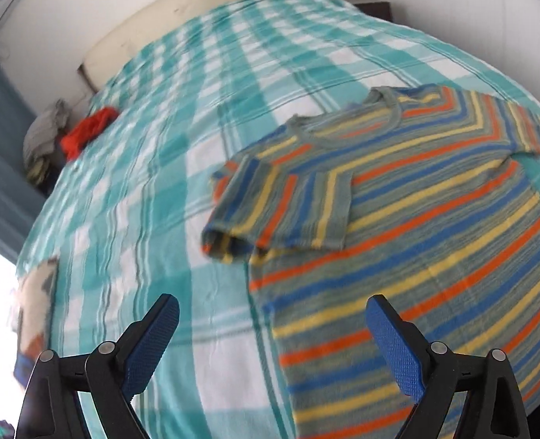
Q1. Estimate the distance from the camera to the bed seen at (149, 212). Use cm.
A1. 36.9 cm.

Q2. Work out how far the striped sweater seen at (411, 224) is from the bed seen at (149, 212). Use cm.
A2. 37.5 cm.

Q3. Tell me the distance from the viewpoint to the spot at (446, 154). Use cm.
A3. 23.1 cm.

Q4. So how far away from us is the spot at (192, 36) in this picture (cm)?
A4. 105.1 cm.

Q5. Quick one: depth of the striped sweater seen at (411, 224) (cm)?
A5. 20.5 cm.

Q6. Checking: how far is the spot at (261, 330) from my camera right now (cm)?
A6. 21.0 cm.

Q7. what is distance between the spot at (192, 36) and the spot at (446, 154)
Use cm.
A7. 143.3 cm.

